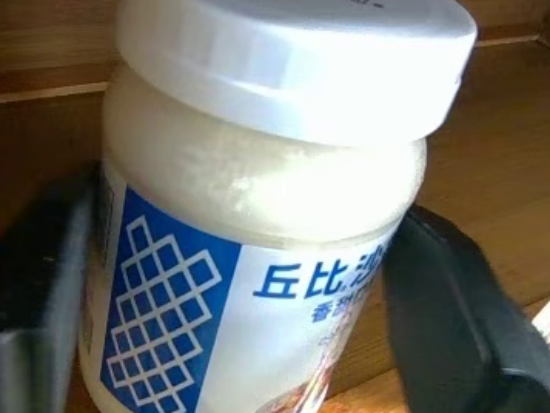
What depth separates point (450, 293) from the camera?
91 mm

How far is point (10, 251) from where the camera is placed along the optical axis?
8.2 cm

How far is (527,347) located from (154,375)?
0.193 feet

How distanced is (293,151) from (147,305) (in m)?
0.04

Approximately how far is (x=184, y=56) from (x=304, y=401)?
7.1 cm

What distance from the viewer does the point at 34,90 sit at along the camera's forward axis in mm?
209

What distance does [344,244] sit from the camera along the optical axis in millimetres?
90

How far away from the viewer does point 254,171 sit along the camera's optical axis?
8.1 centimetres

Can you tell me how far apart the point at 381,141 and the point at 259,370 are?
4.5 centimetres

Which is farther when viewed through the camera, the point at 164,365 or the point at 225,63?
the point at 164,365

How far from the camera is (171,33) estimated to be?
74mm

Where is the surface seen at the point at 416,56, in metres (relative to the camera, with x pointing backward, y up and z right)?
(-0.076, 0.019, 0.017)

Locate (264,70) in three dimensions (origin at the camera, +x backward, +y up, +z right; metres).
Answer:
(-0.072, 0.016, -0.001)

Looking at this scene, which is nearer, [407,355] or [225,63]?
[225,63]

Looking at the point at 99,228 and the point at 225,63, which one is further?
the point at 99,228

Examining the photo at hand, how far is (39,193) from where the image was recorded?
0.10m

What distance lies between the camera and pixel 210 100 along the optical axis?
7.6 cm

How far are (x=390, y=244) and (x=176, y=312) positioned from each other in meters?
0.04

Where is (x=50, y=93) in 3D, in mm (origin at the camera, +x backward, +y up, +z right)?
(-213, 41, -82)

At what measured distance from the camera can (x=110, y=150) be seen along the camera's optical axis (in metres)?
0.09
